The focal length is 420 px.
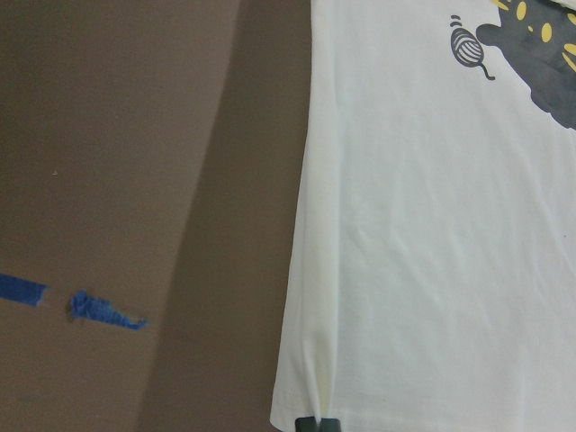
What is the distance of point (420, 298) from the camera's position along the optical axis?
10.66 inches

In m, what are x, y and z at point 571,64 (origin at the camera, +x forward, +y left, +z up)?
(0.359, -0.244, 0.133)

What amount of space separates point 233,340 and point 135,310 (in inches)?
2.08

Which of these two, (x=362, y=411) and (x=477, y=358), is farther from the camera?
(x=477, y=358)

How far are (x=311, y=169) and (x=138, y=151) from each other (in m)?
0.090

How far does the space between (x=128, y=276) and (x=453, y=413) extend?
0.719ft

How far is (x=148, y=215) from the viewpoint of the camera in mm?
214

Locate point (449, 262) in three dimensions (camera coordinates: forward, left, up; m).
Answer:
(0.284, -0.109, -0.030)

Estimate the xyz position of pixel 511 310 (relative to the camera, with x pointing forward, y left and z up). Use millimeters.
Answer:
(301, -161, -66)

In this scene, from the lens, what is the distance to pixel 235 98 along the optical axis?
0.784ft

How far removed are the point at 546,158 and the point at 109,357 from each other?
340 millimetres

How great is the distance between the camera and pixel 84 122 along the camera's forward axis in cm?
20.7

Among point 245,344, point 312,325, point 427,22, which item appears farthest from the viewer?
point 427,22

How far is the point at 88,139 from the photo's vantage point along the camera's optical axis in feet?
0.679

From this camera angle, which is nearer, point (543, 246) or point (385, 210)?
point (385, 210)

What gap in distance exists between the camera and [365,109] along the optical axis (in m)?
0.272

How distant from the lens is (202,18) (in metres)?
0.237

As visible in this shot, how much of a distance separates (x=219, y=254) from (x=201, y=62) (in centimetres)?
10.7

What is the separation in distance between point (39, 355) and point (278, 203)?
0.455 ft

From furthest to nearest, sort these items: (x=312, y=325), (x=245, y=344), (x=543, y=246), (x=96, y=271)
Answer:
1. (x=543, y=246)
2. (x=245, y=344)
3. (x=96, y=271)
4. (x=312, y=325)

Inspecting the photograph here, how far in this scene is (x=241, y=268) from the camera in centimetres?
22.9

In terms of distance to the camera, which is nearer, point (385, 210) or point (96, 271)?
point (96, 271)

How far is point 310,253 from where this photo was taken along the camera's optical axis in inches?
7.65
